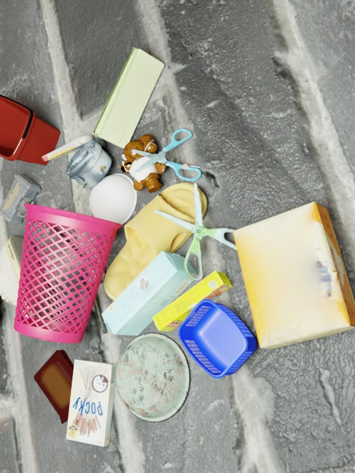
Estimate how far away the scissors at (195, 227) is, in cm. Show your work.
Edge pixels: (155, 211), (202, 276)
True size parallel to the image plane ~ 13.9 cm
Apparent size = sqrt((202 - 155)**2 + (276 - 211)**2) = 80 px
Focal length ~ 600 px
Distance from the camera = focal length * true size / apparent size = 600 * 13.9 / 80 = 104.2 cm
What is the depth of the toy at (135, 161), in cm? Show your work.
Edge pixels: (149, 134), (149, 192)
True size parallel to the image plane ~ 10.9 cm
Apparent size = 192 - 134 = 58 px
Distance from the camera = focal length * true size / apparent size = 600 * 10.9 / 58 = 112.8 cm
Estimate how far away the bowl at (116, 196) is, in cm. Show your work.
Edge pixels: (121, 173), (121, 224)
True size parallel to the image plane ~ 10.1 cm
Apparent size = 224 - 173 = 51 px
Distance from the camera = focal length * true size / apparent size = 600 * 10.1 / 51 = 118.8 cm
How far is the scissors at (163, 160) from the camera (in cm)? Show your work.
Edge pixels: (130, 171), (201, 171)
True size parallel to the image plane ~ 13.1 cm
Apparent size = 201 - 130 = 71 px
Distance from the camera = focal length * true size / apparent size = 600 * 13.1 / 71 = 110.7 cm
